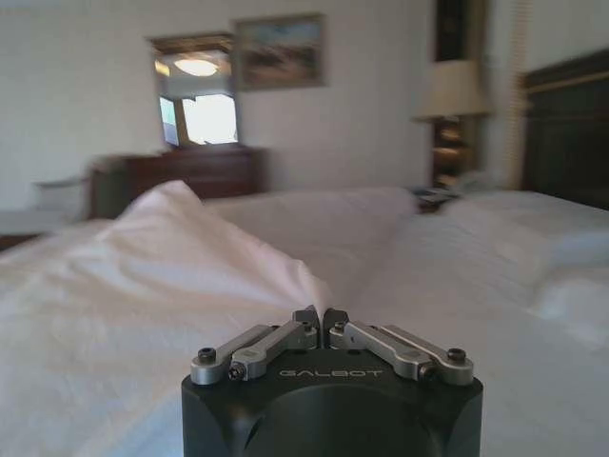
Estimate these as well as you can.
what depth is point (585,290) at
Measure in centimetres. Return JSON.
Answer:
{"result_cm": 69.7}
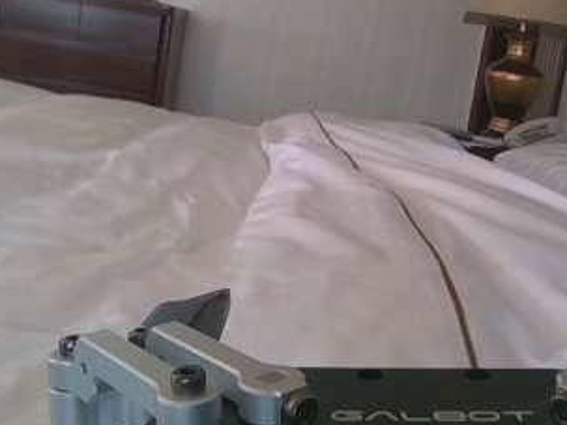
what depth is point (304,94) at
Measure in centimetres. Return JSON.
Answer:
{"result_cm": 375.3}
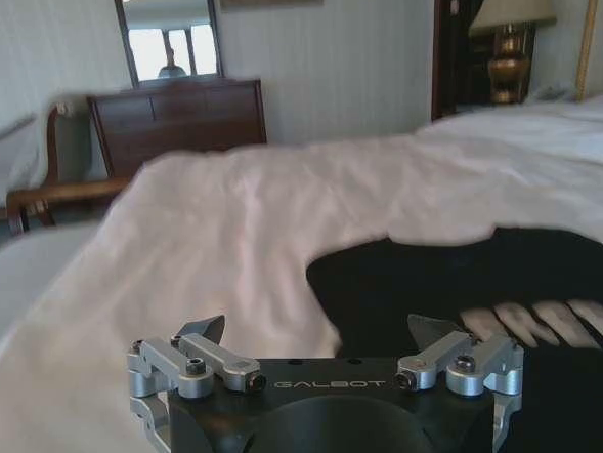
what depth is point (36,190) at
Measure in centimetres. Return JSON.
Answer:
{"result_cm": 140.6}
